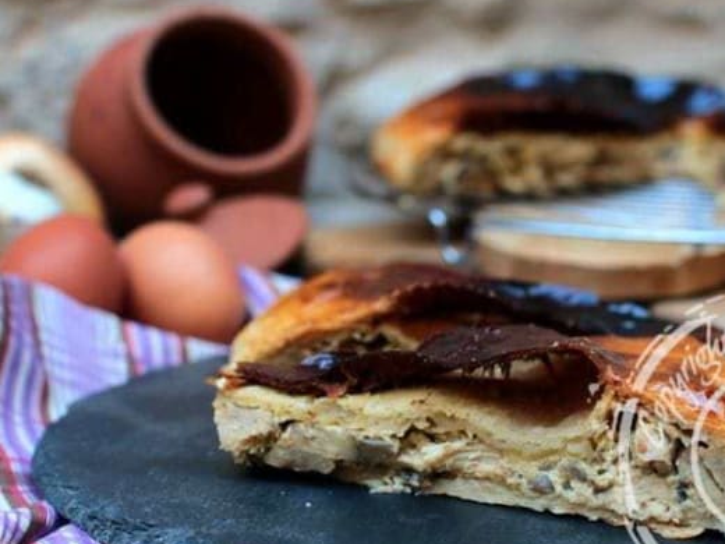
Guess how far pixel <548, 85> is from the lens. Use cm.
about 88.3 cm

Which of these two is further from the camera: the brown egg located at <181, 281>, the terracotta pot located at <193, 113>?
the terracotta pot

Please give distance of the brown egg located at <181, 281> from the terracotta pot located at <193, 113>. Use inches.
about 7.8 in

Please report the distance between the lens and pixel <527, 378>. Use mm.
about 559 mm

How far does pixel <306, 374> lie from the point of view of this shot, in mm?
about 556 mm

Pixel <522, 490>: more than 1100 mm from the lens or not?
no

